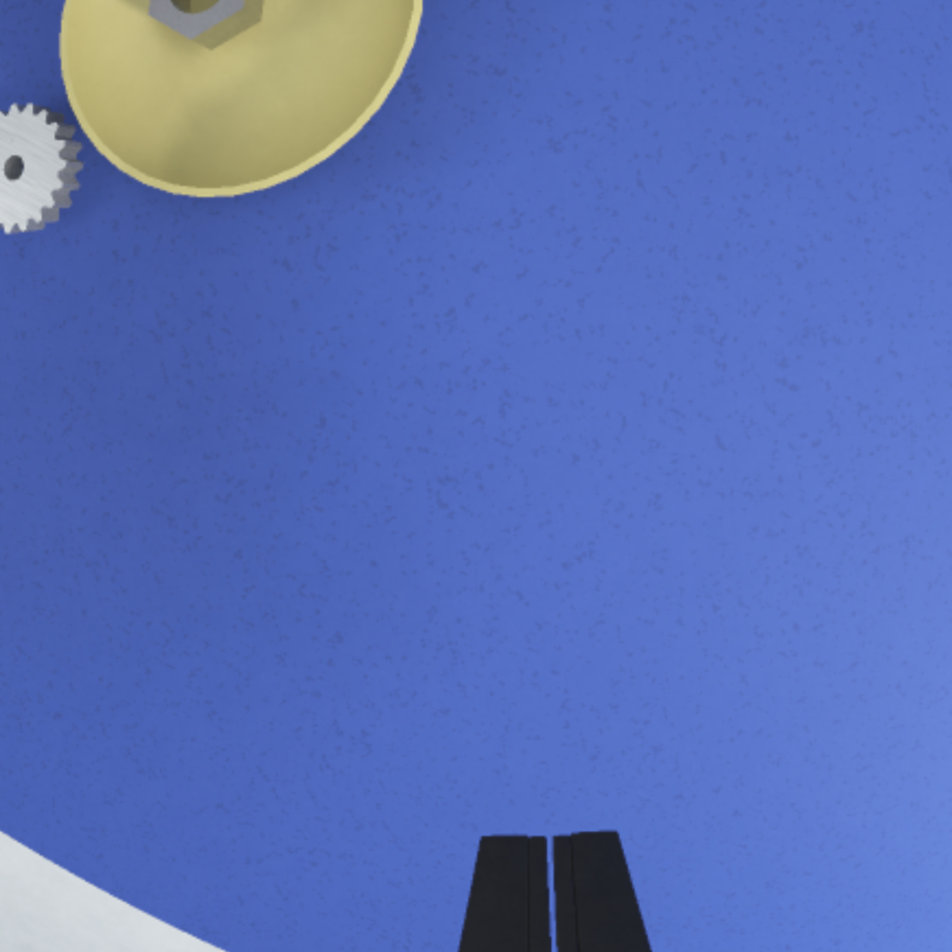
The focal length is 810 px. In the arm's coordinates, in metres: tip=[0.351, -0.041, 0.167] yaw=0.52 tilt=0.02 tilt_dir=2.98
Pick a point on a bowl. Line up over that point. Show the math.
Bowl: at (261, 73)
Going straight down, the gripper lands at: (543, 454)
Gap right in the picture ≈ -0.100 m
Gap up in the picture ≈ 0.155 m
Picture right, in the arm's axes = (cos(yaw), sin(yaw)) = (cos(0.52), sin(0.52)) = (0.868, 0.497)
Picture up, in the arm's axes = (-sin(yaw), cos(yaw)) = (-0.497, 0.868)
Move = gap right × picture right + gap up × picture up = -0.100 × (0.868, 0.497) + 0.155 × (-0.497, 0.868) = (-0.164, 0.085) m
New position = tip + move = (0.351, -0.041) + (-0.164, 0.085) = (0.187, 0.044) m
Distance to move = √((-0.164)² + 0.085²) = 0.185 m
Lined up before the move (within 0.02 m)? 0.185 ≥ 0.02, so no
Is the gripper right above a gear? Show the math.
Gear: at (5, 163)
Going straight down, the gripper lands at: (543, 454)
Gap right in the picture ≈ -0.213 m
Gap up in the picture ≈ 0.138 m
Picture right, in the arm's axes = (cos(yaw), sin(yaw)) = (cos(0.52), sin(0.52)) = (0.868, 0.497)
Picture up, in the arm's axes = (-sin(yaw), cos(yaw)) = (-0.497, 0.868)
Move = gap right × picture right + gap up × picture up = -0.213 × (0.868, 0.497) + 0.138 × (-0.497, 0.868) = (-0.253, 0.014) m
New position = tip + move = (0.351, -0.041) + (-0.253, 0.014) = (0.098, -0.027) m
Distance to move = √((-0.253)² + 0.014²) = 0.253 m
Lined up (within 0.02 m)? 0.253 ≥ 0.02, so no
